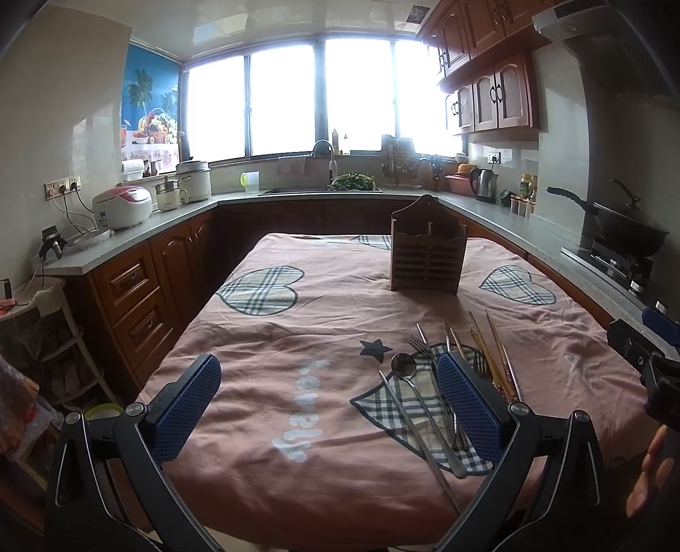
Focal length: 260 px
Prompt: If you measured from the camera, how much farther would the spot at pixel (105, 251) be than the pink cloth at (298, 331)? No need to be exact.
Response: My estimate is 334 mm.

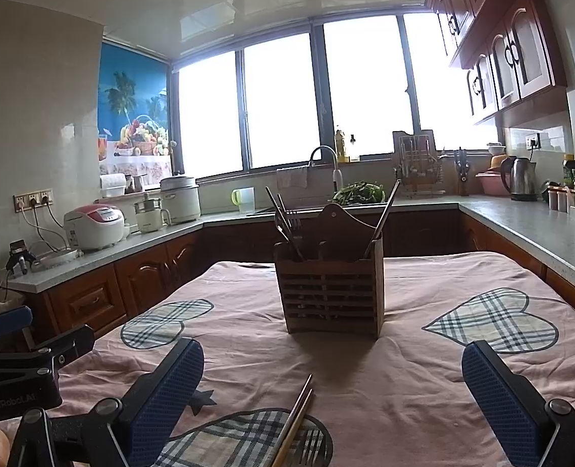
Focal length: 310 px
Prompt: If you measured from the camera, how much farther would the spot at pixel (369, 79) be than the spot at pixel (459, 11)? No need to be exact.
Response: My estimate is 937 mm.

